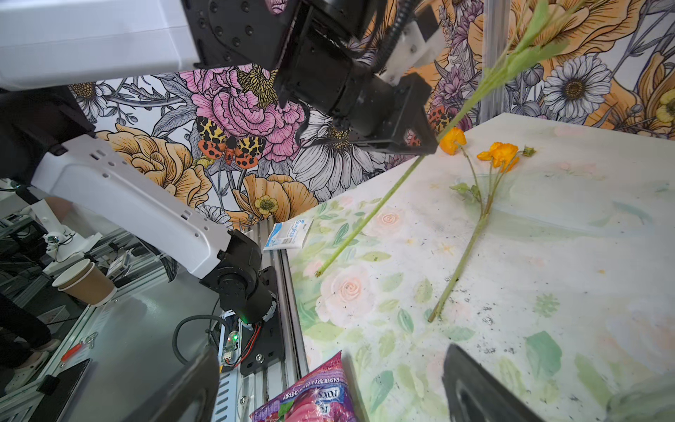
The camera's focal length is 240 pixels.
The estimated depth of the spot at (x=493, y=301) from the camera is 0.315m.
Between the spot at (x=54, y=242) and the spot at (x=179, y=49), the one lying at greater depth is the spot at (x=54, y=242).
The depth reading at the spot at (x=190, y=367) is 0.079m.
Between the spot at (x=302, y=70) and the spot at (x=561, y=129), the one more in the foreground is the spot at (x=302, y=70).
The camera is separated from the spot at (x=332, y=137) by 0.638m.
